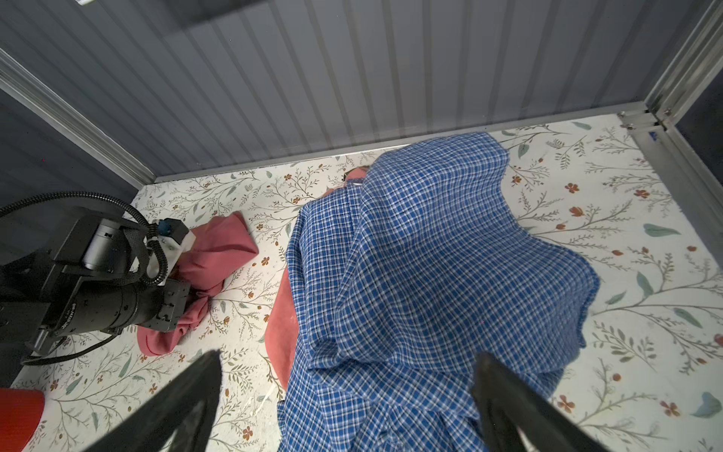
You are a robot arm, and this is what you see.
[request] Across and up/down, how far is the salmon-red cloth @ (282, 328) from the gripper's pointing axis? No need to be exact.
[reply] 7 centimetres to the left / 14 centimetres down
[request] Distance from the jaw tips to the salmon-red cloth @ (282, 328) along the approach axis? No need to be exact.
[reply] ~14 centimetres
